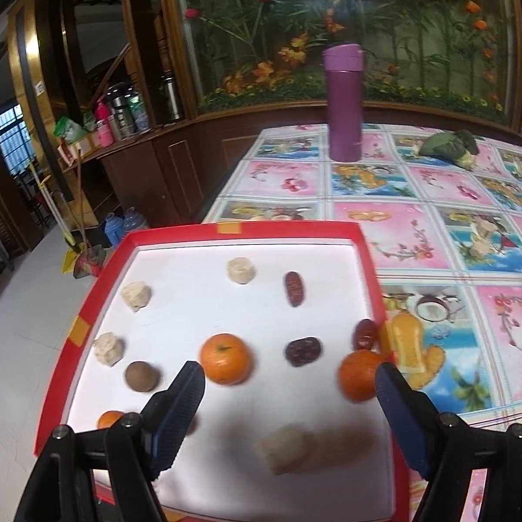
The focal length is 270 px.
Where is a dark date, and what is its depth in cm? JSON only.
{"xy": [302, 351], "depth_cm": 18.1}
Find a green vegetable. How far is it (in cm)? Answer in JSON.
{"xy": [450, 146], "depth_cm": 41.2}
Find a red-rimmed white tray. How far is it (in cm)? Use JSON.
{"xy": [369, 264], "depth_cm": 22.6}
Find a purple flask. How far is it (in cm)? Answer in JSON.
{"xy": [343, 104], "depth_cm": 36.5}
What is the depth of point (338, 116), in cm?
38.5
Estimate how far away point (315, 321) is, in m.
0.21
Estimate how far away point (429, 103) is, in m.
0.98
